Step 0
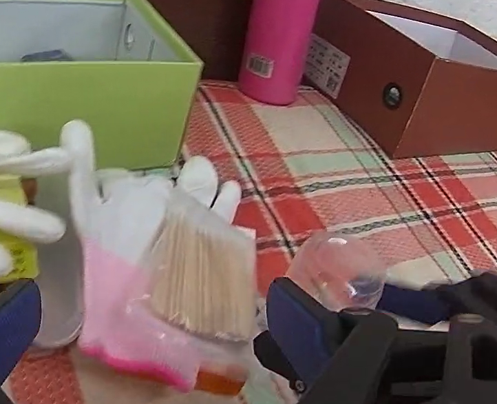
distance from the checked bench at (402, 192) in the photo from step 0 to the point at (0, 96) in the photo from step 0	34.1cm
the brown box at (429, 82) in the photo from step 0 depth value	43.7cm
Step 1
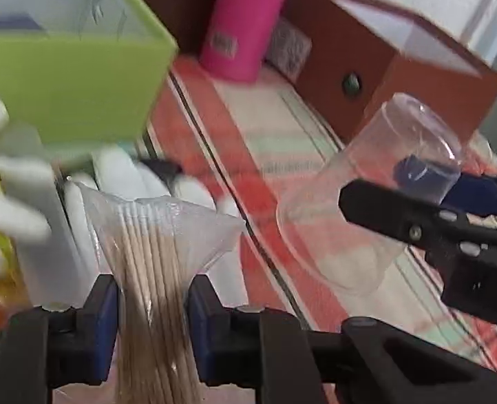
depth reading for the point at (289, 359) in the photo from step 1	8.6cm
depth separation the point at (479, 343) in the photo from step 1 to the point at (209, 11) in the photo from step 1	12.3cm
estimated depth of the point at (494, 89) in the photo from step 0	49.9cm
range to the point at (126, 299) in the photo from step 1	14.1cm
